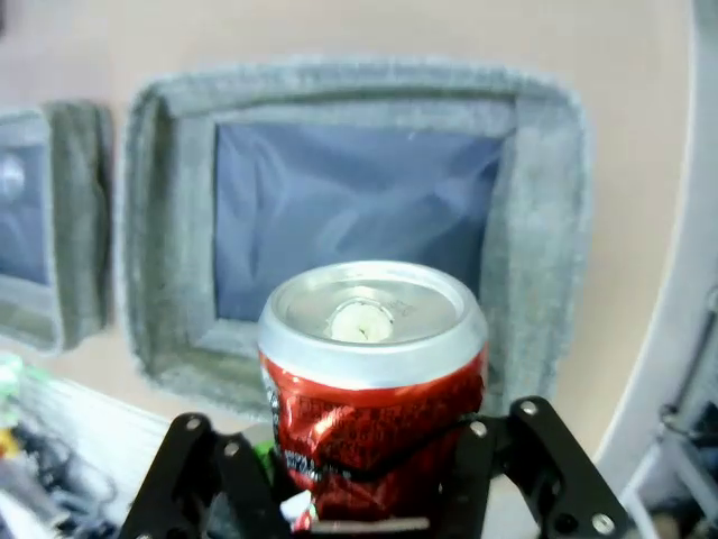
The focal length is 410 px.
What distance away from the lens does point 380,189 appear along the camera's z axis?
0.926ft

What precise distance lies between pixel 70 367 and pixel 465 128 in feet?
1.566

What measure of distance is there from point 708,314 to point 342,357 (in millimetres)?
1545

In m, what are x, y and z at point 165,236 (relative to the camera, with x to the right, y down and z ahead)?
(-0.152, -0.033, 0.305)

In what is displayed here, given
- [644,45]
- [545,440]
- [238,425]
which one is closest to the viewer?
[545,440]

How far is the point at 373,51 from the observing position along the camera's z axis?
0.262 meters

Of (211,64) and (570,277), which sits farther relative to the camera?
(211,64)

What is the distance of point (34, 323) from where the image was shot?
34.3 cm

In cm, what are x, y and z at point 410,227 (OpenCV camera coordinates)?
(3.8, -3.6, 28.6)

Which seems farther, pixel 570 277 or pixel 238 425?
pixel 238 425

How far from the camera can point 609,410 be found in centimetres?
30.1

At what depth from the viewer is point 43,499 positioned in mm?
669

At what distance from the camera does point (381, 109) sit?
0.259 meters

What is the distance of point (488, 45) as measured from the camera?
24.7 centimetres

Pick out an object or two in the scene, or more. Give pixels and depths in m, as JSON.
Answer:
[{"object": "crushed red can", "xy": [373, 387], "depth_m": 0.096}]

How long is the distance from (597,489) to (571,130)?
0.177 m

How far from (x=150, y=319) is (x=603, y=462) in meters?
1.629

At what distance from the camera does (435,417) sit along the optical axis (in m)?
0.102
